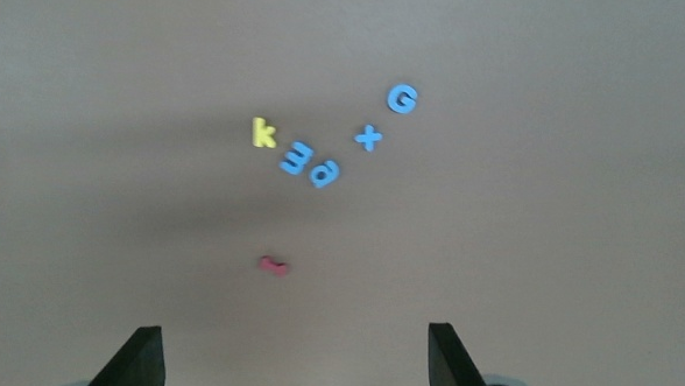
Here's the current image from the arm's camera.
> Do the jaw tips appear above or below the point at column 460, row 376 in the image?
above
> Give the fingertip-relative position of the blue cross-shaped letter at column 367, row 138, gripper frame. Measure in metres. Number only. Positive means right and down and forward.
[0.061, -0.054, 0.351]
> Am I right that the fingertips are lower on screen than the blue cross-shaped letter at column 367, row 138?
yes
